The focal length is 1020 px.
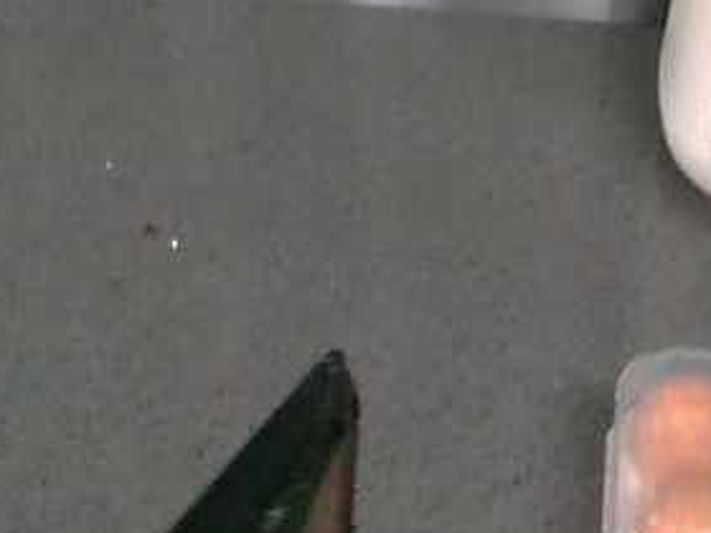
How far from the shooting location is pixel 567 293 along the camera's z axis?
0.49 meters

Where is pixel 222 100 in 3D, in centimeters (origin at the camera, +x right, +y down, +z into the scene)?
(-8.5, -10.8, 66.0)

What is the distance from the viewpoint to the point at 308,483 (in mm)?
81

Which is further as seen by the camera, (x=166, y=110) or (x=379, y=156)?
(x=166, y=110)

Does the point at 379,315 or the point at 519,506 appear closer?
the point at 519,506

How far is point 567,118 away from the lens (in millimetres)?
636

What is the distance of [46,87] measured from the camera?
2.220ft

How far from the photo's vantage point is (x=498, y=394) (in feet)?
1.45

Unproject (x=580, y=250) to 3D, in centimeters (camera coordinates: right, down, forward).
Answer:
(11.7, -0.9, 52.2)

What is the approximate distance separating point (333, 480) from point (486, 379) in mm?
370

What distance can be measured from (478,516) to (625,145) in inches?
11.73

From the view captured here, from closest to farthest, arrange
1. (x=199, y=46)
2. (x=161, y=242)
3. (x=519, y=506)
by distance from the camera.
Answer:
(x=519, y=506) → (x=161, y=242) → (x=199, y=46)

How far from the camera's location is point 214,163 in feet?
1.96

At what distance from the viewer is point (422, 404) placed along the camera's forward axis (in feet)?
1.44

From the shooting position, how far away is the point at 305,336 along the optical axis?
18.80 inches

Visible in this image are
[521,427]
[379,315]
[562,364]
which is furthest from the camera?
[379,315]

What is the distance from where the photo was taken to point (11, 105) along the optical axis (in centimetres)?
65.8

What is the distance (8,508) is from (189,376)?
0.297ft

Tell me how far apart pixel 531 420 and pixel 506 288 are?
0.09m

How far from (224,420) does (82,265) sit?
0.446 feet

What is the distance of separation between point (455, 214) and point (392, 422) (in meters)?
0.16

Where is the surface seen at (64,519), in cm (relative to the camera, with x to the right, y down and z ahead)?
(-10.8, 9.4, 39.9)

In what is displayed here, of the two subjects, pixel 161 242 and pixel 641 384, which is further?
pixel 161 242
